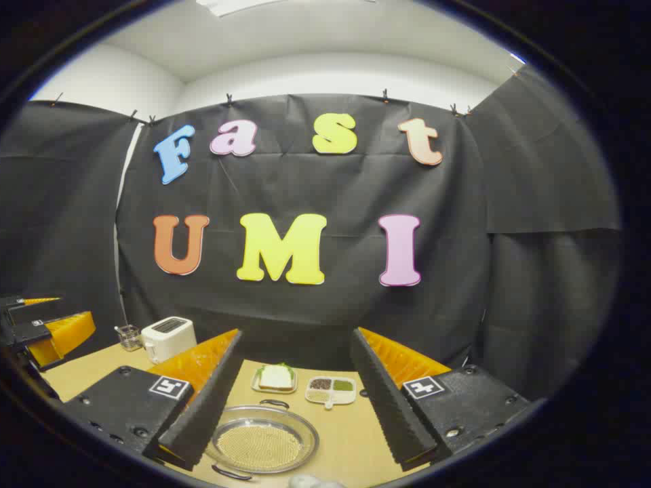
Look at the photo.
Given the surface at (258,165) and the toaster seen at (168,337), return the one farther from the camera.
the surface at (258,165)

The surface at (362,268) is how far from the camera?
0.833 m

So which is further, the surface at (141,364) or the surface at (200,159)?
the surface at (200,159)

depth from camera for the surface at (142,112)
0.716 m

